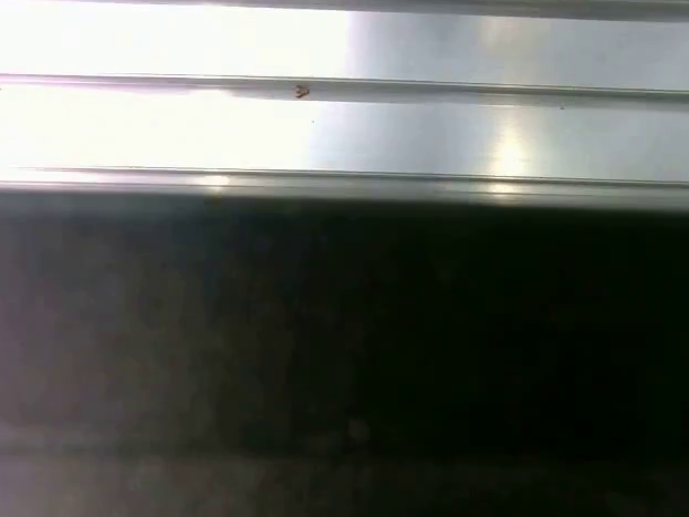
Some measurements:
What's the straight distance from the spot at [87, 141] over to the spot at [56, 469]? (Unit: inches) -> 5.2
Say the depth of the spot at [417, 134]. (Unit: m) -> 0.192
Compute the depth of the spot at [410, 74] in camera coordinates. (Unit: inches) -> 7.5
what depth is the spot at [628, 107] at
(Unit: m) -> 0.192
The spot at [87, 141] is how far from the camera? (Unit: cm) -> 18.6
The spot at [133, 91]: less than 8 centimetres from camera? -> No
